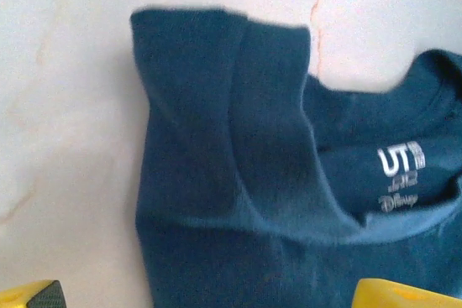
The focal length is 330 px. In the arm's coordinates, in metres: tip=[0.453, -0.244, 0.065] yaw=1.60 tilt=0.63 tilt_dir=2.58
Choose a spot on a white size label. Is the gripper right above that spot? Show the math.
White size label: at (400, 161)
Going straight down, the gripper lands at: (180, 275)
Error right in the picture: about 0.092 m
Error up in the picture: about 0.042 m
Picture right, in the arm's axes = (cos(yaw), sin(yaw)) = (cos(1.60), sin(1.60)) = (-0.029, 1.000)
Picture up, in the arm's axes = (-sin(yaw), cos(yaw)) = (-1.000, -0.029)
Move = error right * picture right + error up * picture up = 0.092 * (-0.029, 1.000) + 0.042 * (-1.000, -0.029) = (-0.045, 0.091) m
New position = tip + move = (0.453, -0.244) + (-0.045, 0.091) = (0.408, -0.153) m
Length of the move = sqrt((-0.045)^2 + 0.091^2) = 0.102 m
Lined up (within 0.02 m)? 0.102 >= 0.02, so no
